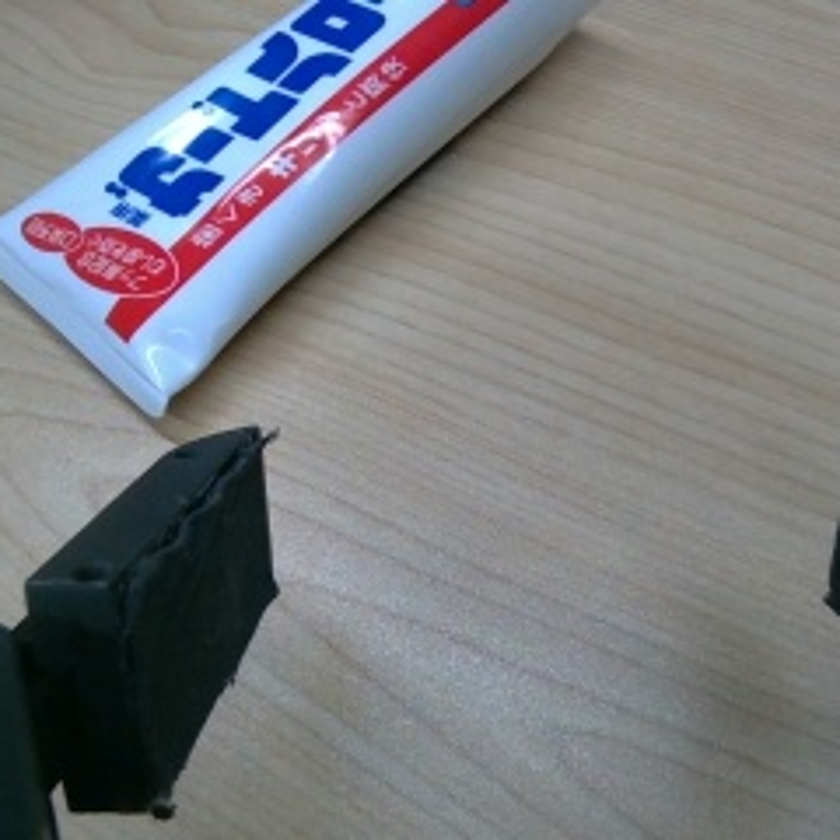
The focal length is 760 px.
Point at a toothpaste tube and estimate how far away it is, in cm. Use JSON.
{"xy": [155, 246], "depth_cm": 13.9}
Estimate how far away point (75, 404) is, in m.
0.143
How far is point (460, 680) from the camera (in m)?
0.116
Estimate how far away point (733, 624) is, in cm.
12.1
